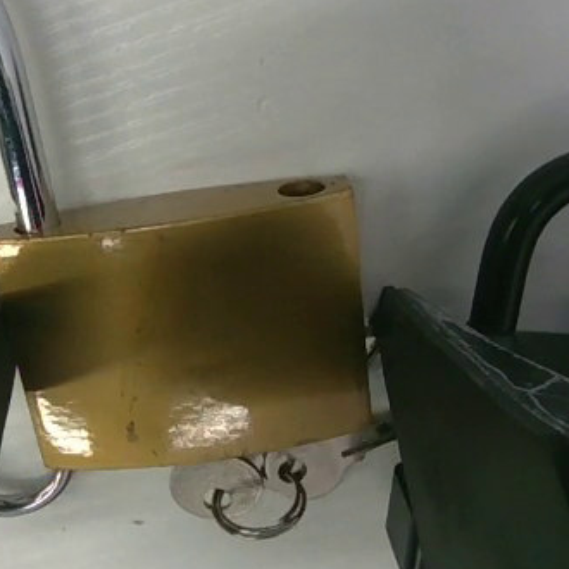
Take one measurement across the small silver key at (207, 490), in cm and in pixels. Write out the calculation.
True span ~ 2.1 cm
Opposite edges: (172, 496), (263, 483)
Span in pixels = sqrt((263 - 172)**2 + (496 - 483)**2) = 92 px
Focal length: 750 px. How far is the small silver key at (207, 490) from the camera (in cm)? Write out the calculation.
Depth = focal length * true span / span in pixels = 750 * 2.1 / 92 = 17.1 cm
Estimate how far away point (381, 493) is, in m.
0.168
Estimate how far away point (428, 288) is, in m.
0.150
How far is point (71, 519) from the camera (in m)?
0.171
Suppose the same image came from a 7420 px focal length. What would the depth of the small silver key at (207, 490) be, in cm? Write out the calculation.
Depth = focal length * true span / span in pixels = 7420 * 2.1 / 92 = 169.4 cm
